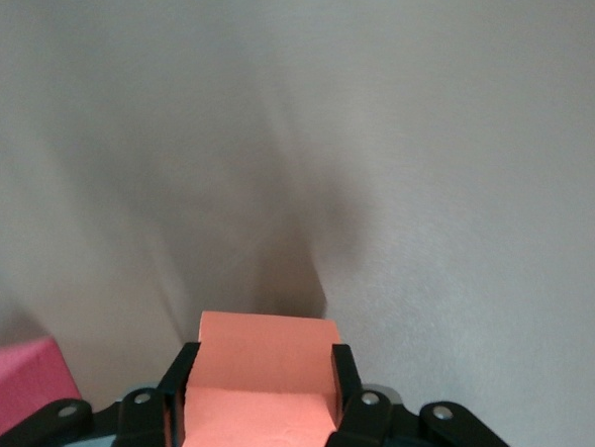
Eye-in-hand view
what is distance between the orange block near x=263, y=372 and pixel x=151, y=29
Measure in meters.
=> It comes to 0.153 m.
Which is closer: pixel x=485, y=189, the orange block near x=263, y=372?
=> The orange block near x=263, y=372, I think.
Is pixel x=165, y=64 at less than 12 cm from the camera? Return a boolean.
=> false
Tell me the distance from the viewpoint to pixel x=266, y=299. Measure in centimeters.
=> The camera is 19.8 cm from pixel x=266, y=299.
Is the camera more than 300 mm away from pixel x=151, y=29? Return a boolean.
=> false
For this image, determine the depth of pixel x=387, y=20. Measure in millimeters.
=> Approximately 166 mm.
